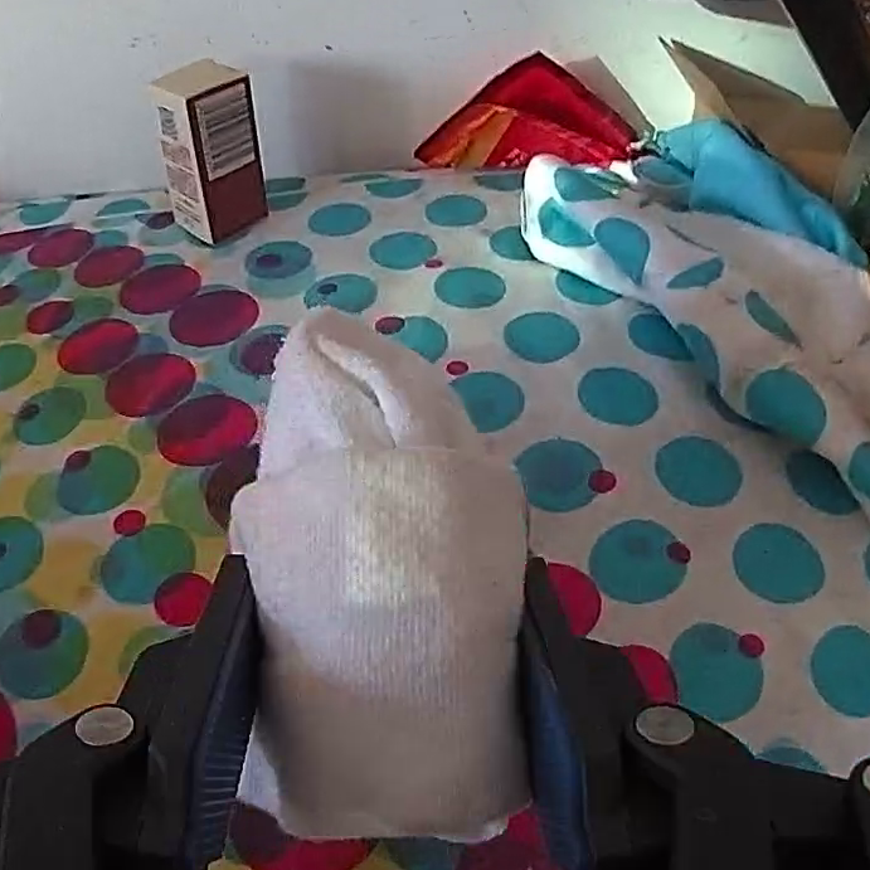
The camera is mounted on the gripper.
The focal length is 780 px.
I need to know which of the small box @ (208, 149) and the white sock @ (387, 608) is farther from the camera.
The small box.

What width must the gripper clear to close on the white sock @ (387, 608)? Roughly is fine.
About 4 centimetres.

